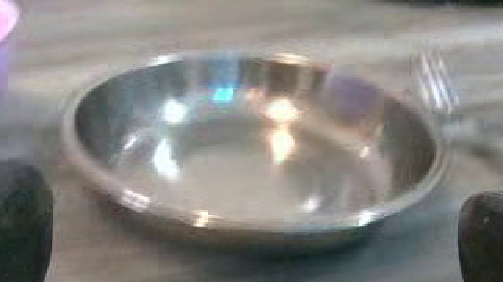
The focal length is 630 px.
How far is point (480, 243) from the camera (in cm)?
9.6
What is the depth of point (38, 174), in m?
0.097
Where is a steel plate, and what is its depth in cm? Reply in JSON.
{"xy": [253, 146], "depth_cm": 29.8}
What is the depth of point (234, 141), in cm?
29.9
